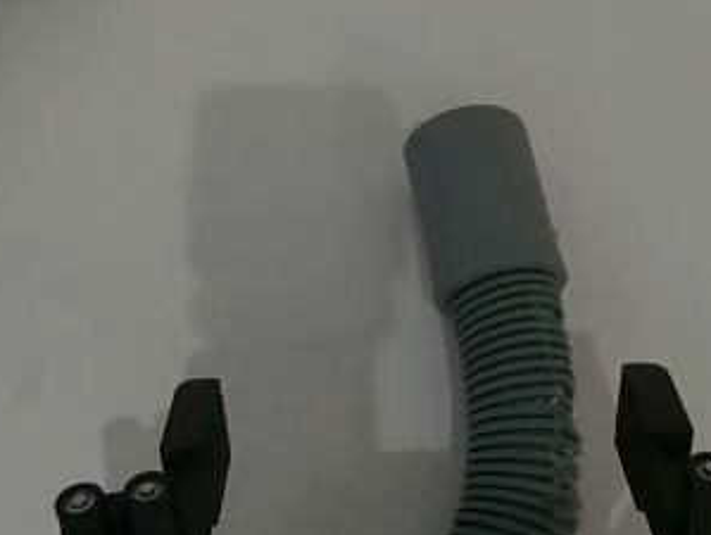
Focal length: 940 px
Are the camera and pixel (170, 305) less than 0.086 m apart?
A. Yes
B. No
B
the depth at pixel (476, 493)?
A. 0.046 m
B. 0.089 m
C. 0.024 m
D. 0.172 m
D
Find the depth of the ribbed bend at (514, 431).
A. 0.173 m
B. 0.033 m
C. 0.099 m
D. 0.057 m
A
What's the depth to pixel (231, 55)?
A. 0.677 m
B. 0.321 m
C. 0.221 m
D. 0.466 m
C
For this image, determine the depth of pixel (115, 186).
A. 0.211 m
B. 0.120 m
A
Estimate the distance between the camera and pixel (602, 488).
A. 0.044 m
B. 0.197 m
C. 0.093 m
B
Tell me the distance from the camera to pixel (236, 269).
A. 0.032 m
B. 0.060 m
C. 0.111 m
D. 0.207 m
D
